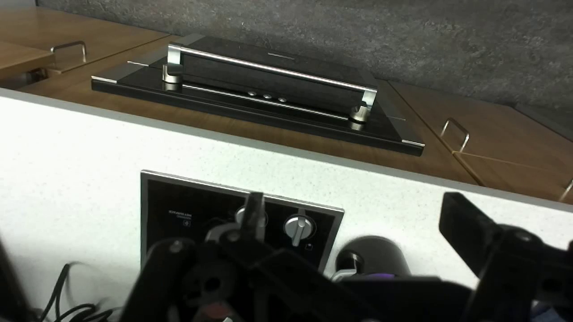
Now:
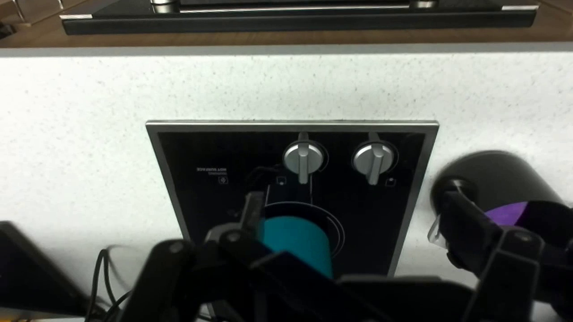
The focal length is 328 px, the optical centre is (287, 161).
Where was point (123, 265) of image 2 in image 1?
[77, 282]
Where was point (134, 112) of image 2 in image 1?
[135, 162]
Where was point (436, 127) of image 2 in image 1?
[342, 213]
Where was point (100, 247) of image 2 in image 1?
[64, 261]
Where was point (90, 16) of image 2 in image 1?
[115, 81]
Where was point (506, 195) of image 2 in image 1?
[377, 267]
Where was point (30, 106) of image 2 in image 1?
[56, 141]
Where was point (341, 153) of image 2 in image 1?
[277, 219]
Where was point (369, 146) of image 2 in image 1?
[297, 218]
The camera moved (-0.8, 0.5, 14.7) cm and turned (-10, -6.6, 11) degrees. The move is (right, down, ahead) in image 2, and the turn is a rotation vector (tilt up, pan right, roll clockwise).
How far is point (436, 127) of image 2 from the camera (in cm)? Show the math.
Same point in image 1: (342, 213)
Lens distortion: small
Corrected for the turn = (342, 213) rotated by (10, 6.6, -11) degrees = (385, 141)
Shift in x = 385 - 436 = -51 px
Pixels from centre = 385 - 287 = 98 px
Depth = (focal length · move right - pixels from centre · move ahead) / shift = (328 · (-0.8) - 98 · 14.7) / (-51) = (-262.4 - 1440.6) / (-51) = -1703 / (-51) = 33.4 cm
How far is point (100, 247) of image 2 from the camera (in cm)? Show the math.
Same point in image 1: (64, 261)
Lens distortion: small
Corrected for the turn = (64, 261) rotated by (10, 6.6, -11) degrees = (139, 230)
Shift in x = 139 - 100 = 39 px
Pixels from centre = 139 - 287 = -148 px
Depth = (focal length · move right - pixels from centre · move ahead) / shift = (328 · (-0.8) - (-148) · 14.7) / 39 = (-262.4 - (-2175.6)) / 39 = 1913.2 / 39 = 49.1 cm
